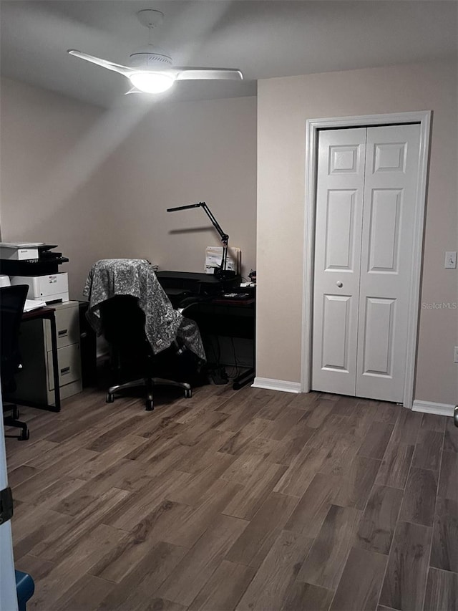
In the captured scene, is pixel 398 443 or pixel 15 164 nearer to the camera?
pixel 398 443

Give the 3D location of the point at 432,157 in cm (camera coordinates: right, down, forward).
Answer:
(135, -98, 342)

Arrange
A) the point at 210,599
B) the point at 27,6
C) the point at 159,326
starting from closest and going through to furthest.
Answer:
the point at 210,599 < the point at 27,6 < the point at 159,326

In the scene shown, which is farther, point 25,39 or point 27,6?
point 25,39

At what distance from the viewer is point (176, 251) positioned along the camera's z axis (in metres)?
4.93

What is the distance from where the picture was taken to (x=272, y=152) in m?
3.88

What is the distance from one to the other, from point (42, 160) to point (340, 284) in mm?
2609

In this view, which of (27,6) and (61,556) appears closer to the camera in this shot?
(61,556)

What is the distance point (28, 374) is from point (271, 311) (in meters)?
1.86

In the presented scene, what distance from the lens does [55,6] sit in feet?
8.20

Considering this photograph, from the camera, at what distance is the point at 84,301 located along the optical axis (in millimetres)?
4363

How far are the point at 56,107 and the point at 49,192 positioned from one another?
0.70 meters

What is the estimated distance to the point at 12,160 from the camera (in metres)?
3.97

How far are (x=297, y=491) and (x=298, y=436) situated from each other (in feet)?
2.16

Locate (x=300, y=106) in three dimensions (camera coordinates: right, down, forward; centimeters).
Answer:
(52, -144, 374)

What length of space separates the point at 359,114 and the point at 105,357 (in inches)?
121

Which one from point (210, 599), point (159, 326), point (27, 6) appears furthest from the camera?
point (159, 326)

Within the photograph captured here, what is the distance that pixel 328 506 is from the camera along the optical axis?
2484 mm

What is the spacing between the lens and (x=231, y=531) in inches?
90.3

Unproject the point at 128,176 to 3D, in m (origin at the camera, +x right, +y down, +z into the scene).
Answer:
(-0.98, -1.25, 5.04)

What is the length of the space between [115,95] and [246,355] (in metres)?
2.50

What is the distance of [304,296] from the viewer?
12.9ft

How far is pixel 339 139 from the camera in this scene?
12.2 feet
